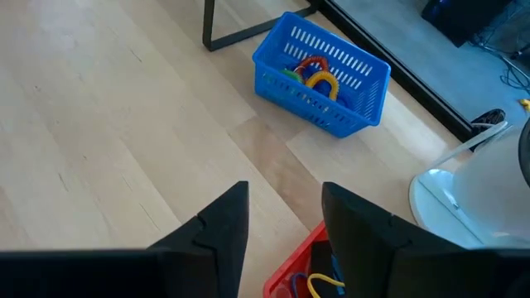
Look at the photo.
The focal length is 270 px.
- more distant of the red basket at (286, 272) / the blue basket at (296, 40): blue basket
